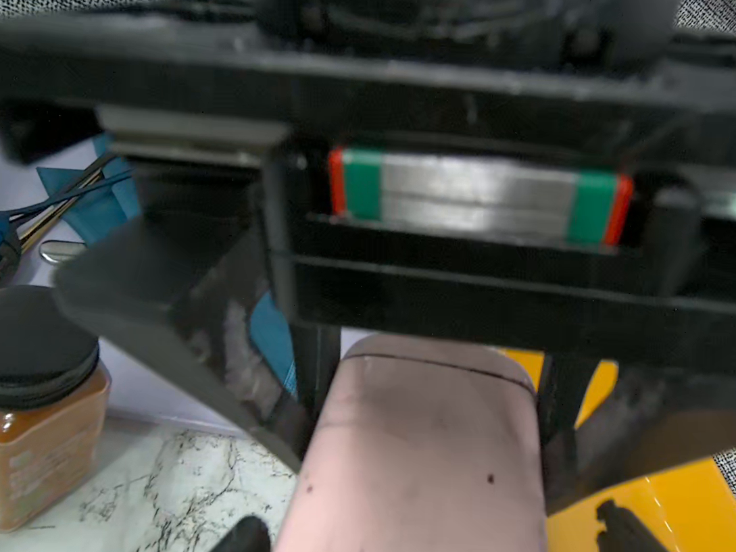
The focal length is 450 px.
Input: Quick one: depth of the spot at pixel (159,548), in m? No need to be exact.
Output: Somewhere near 0.25 meters.
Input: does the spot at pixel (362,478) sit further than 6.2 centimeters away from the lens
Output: Yes.
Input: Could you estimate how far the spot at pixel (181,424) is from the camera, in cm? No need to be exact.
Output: Somewhere near 29 centimeters.
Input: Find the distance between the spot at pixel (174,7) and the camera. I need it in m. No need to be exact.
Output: Around 0.06 meters.
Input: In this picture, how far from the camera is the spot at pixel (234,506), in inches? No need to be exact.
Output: 11 inches.
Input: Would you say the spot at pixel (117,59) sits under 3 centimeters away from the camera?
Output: No.
